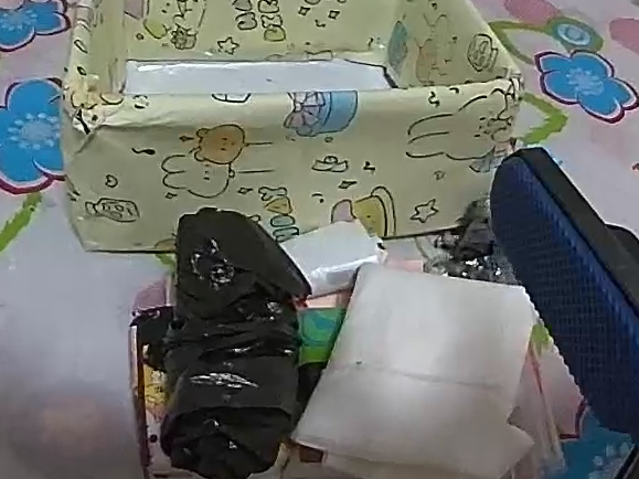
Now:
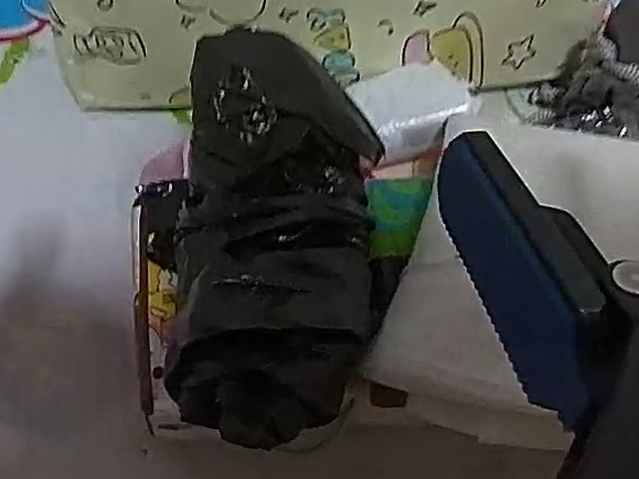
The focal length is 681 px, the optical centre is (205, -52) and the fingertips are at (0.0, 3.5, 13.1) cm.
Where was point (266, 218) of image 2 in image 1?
[228, 337]
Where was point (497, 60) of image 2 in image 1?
[406, 217]
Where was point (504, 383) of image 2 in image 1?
[385, 446]
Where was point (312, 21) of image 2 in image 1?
[263, 195]
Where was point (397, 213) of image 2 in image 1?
[321, 332]
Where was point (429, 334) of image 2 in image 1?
[337, 414]
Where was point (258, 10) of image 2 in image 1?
[223, 188]
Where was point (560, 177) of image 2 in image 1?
[437, 314]
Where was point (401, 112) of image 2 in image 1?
[327, 260]
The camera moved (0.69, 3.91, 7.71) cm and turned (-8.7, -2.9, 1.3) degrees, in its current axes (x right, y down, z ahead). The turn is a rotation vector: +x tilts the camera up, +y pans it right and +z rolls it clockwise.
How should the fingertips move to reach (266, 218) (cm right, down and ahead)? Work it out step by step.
In image 1: (228, 337)
Lens distortion: too large to triangulate
Estimated depth: about 15.0 cm
Right of the camera: about 1.4 cm
Down from the camera: about 6.3 cm
From the fingertips = (right, down, depth) - fingertips = (1.4, 6.3, 15.0) - (0.0, 3.5, 13.1) = (1.4, 2.8, 1.9) cm
Between the fingers? no
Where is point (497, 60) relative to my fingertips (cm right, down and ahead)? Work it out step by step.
In image 1: (406, 217)
Lens distortion: large, but it has little effect on this depth
Without the rotation = (406, 217) rotated by (8.7, 2.9, -1.3) degrees = (439, 102)
Disparity in x = 439 - 497 = -58 px
Pixels from centre = 439 - 205 = 234 px
Depth = (focal length * move right - pixels from centre * move ahead) / disparity = (681 * 0.69 - 234 * 7.71) / (-58) = (469.89 - 1804.14) / (-58) = -1334.25 / (-58) = 23.0 cm
Right of the camera: about 10.6 cm
Down from the camera: about 4.1 cm
From the fingertips = (right, down, depth) - fingertips = (10.6, 4.1, 23.0) - (0.0, 3.5, 13.1) = (10.6, 0.6, 9.9) cm
Between the fingers? no
